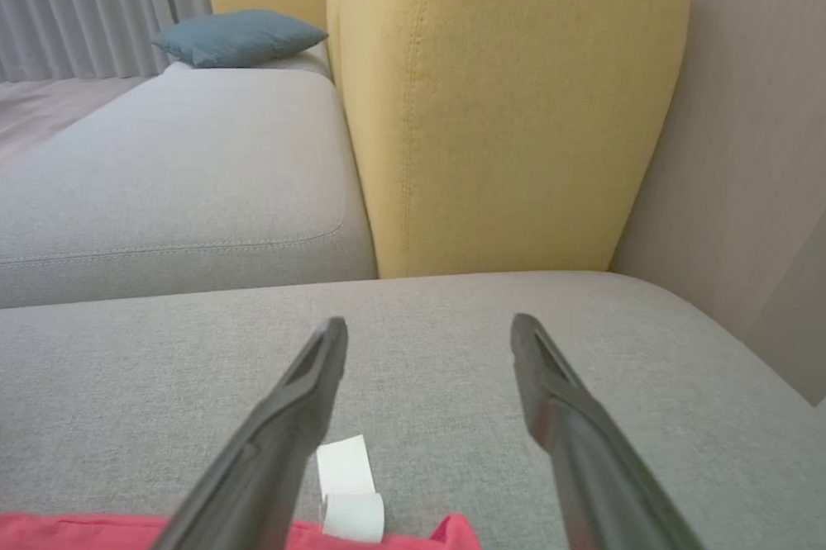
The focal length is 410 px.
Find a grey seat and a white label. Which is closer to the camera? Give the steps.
Grey seat: at (141, 173), depth ≈ 53.4 cm
White label: at (346, 477), depth ≈ 20.1 cm
Compare the depths: 20.1 < 53.4
Closer: white label
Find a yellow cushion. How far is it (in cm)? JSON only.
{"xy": [506, 116], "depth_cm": 38.1}
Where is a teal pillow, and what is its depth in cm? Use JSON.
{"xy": [237, 36], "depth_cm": 128.6}
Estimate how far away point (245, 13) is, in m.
1.452
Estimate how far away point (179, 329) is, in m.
0.293
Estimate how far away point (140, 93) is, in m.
0.946
